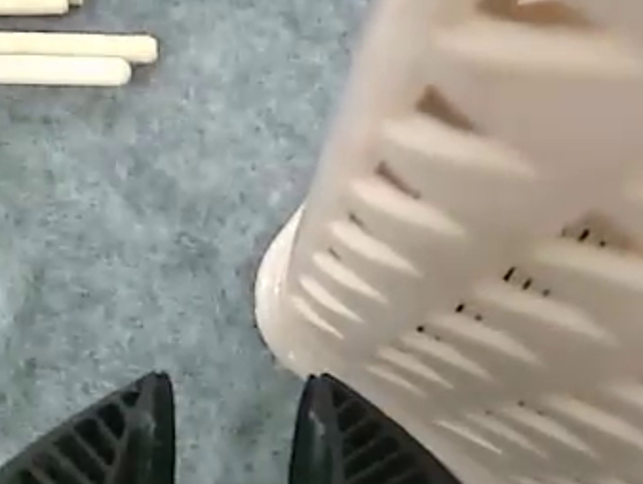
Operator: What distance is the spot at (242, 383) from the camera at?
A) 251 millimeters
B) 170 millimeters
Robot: B)
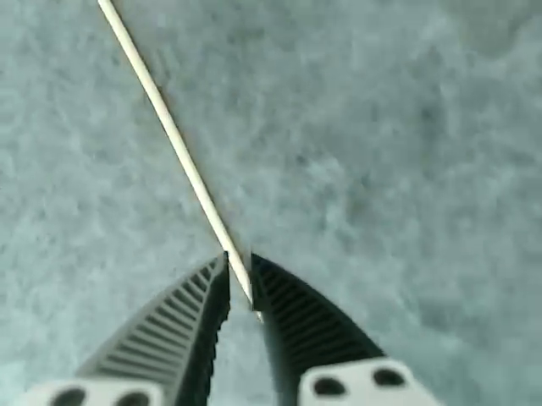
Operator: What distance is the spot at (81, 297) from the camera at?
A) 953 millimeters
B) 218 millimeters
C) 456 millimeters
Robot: B)
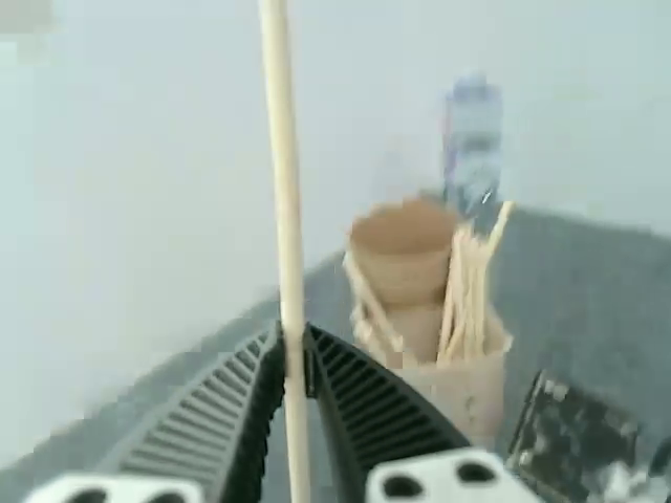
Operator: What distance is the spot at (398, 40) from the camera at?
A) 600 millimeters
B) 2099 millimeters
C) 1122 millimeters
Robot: A)
